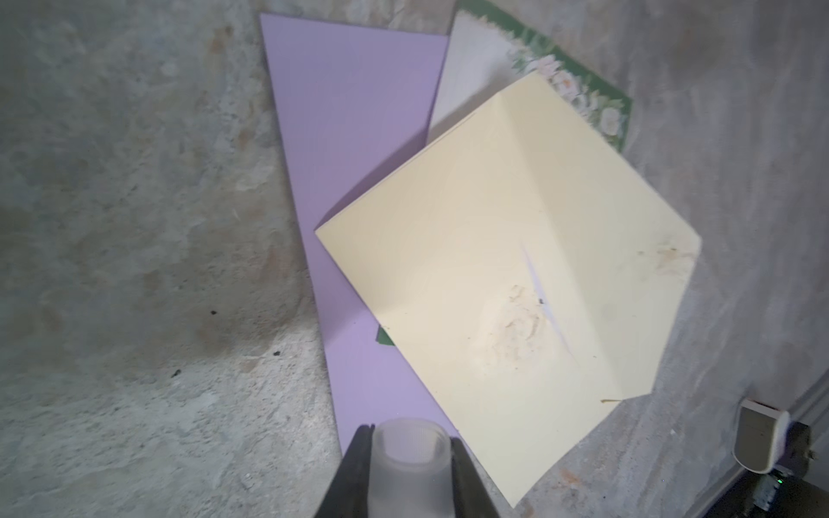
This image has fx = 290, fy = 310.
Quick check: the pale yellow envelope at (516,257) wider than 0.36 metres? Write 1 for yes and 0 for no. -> 0
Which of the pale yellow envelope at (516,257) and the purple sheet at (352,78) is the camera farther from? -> The pale yellow envelope.
